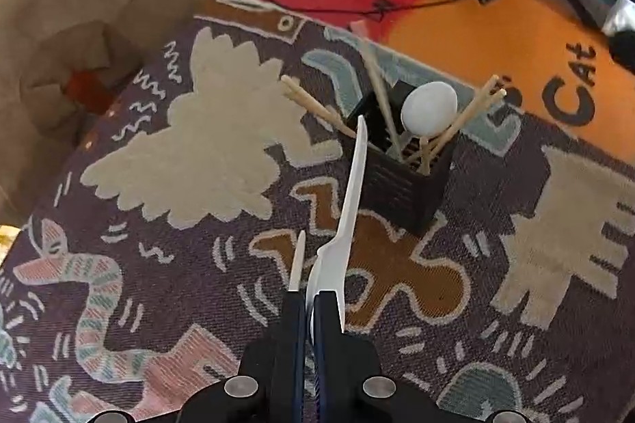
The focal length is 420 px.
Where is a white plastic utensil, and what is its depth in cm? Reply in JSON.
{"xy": [430, 110], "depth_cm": 26.6}
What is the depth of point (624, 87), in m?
0.389
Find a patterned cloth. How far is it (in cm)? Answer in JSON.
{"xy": [540, 294], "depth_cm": 32.9}
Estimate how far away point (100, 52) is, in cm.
60.3
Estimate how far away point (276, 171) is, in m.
0.430
